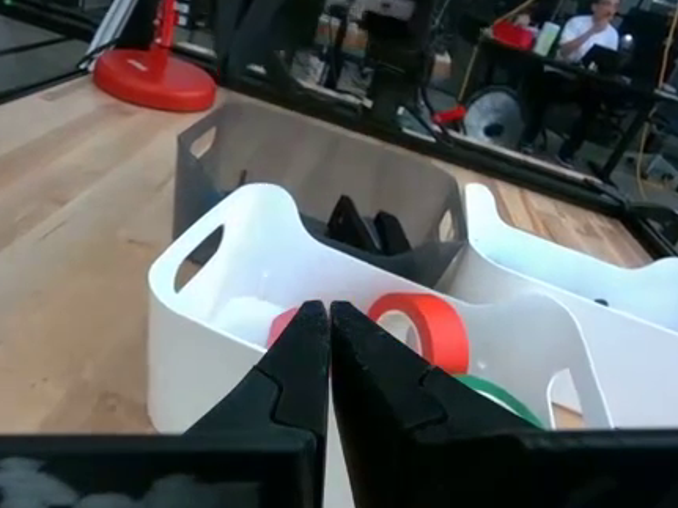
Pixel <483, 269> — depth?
12 inches.
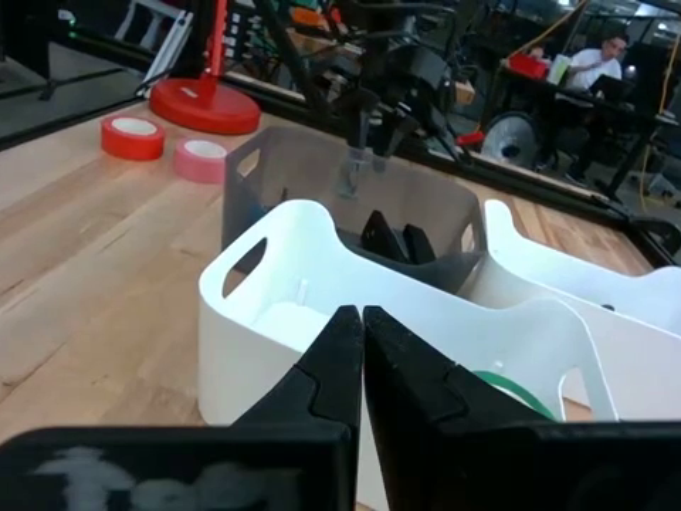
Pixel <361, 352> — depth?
3 inches.
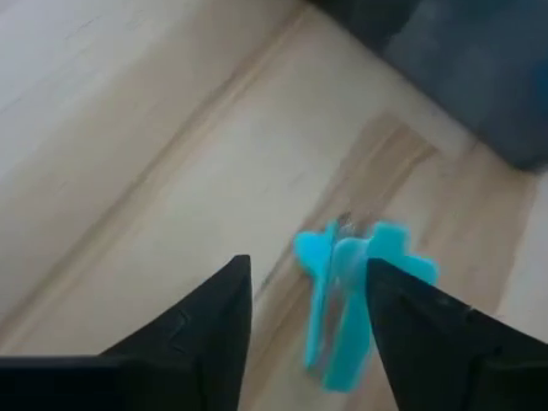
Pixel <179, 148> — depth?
6 inches.
